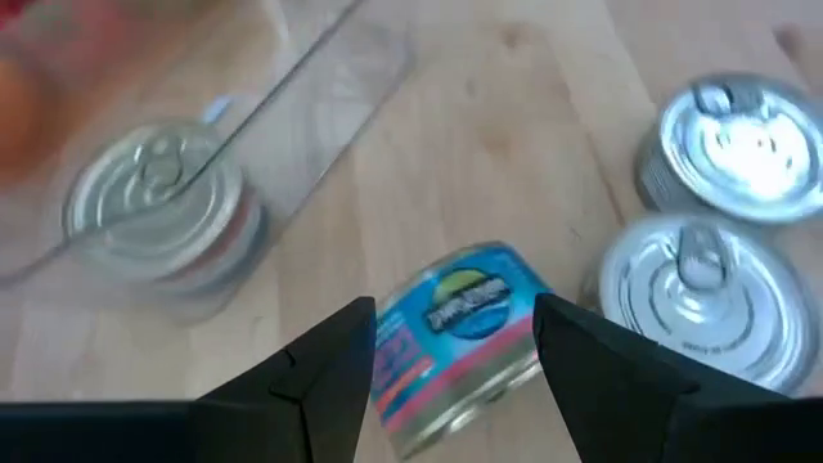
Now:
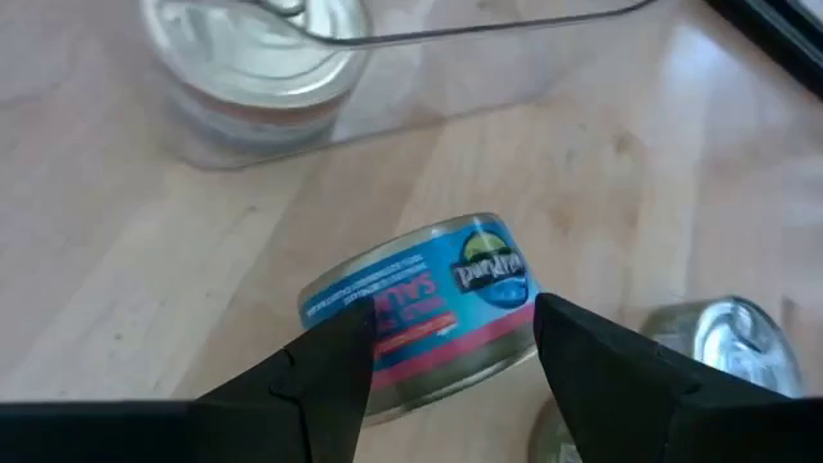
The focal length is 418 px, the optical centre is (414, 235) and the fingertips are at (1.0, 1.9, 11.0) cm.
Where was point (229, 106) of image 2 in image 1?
[182, 268]
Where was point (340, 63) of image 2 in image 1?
[225, 175]
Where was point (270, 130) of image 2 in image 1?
[225, 258]
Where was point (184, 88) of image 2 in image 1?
[158, 281]
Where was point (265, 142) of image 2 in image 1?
[229, 268]
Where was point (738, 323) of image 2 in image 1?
[708, 105]
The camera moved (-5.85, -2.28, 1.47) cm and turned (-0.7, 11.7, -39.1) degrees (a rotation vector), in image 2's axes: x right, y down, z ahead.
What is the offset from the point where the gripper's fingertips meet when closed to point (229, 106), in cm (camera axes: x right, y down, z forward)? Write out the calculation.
In image 1: (182, 268)
Lens distortion: small
With the camera's turn undone = (182, 268) rotated by (0.7, -11.7, 39.1) degrees = (100, 60)
Disparity in x = 100 - 229 = -129 px
Pixels from centre = 100 - 414 = -314 px
Depth = (focal length * move right - pixels from centre * move ahead) / disparity = (418 * (-5.85) - (-314) * 1.47) / (-129) = (-2445.3 - (-461.58)) / (-129) = -1983.72 / (-129) = 15.4 cm
Right of the camera = (x - centre x) * depth / focal length = (229 - 414) * 15.4 / 418 = -6.8 cm
Down from the camera = (y - centre y) * depth / focal length = (106 - 235) * 15.4 / 418 = -4.8 cm
From the fingertips = (right, down, depth) - fingertips = (-6.8, -4.8, 15.4) - (1.0, 1.9, 11.0) = (-7.8, -6.7, 4.4) cm
Between the fingers? no
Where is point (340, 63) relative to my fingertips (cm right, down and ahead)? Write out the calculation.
In image 1: (225, 175)
Lens distortion: small
With the camera's turn undone = (225, 175) rotated by (0.7, -11.7, 39.1) degrees = (212, 16)
Disparity in x = 212 - 340 = -128 px
Pixels from centre = 212 - 414 = -202 px
Depth = (focal length * move right - pixels from centre * move ahead) / disparity = (418 * (-5.85) - (-202) * 1.47) / (-128) = (-2445.3 - (-296.94)) / (-128) = -2148.36 / (-128) = 16.8 cm
Right of the camera = (x - centre x) * depth / focal length = (340 - 414) * 16.8 / 418 = -3.0 cm
Down from the camera = (y - centre y) * depth / focal length = (63 - 235) * 16.8 / 418 = -6.9 cm
From the fingertips = (right, down, depth) - fingertips = (-3.0, -6.9, 16.8) - (1.0, 1.9, 11.0) = (-4.0, -8.8, 5.8) cm
Between the fingers? no
